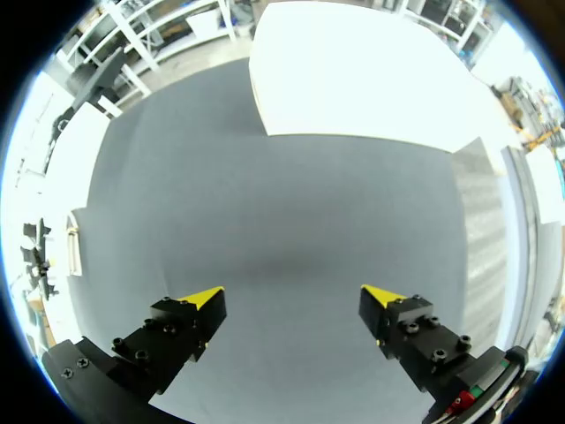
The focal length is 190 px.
Between the spot at pixel (355, 148) and the spot at pixel (342, 85), the more distant from the lens is the spot at pixel (355, 148).
The distance from the camera to the spot at pixel (266, 195) is 10.4 in.
The spot at pixel (141, 146) is at a depth of 11.8 in.
The z-distance from the camera to the spot at pixel (251, 103) is 11.5 in.
The spot at pixel (331, 364) lies at roughly 8.6 in from the camera.
